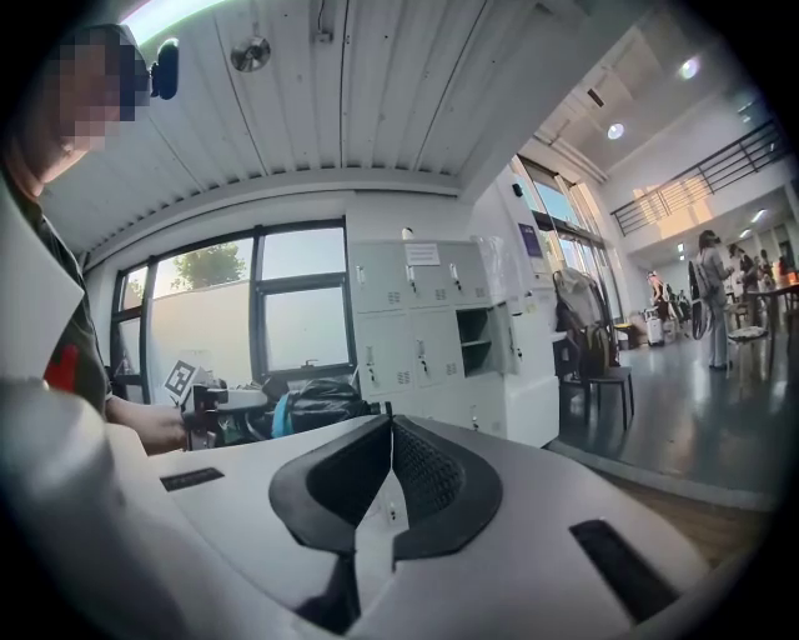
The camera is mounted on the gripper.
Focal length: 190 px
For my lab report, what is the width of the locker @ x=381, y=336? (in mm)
294 mm

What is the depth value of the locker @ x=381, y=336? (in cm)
102.0 cm

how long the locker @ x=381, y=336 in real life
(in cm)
43.1 cm

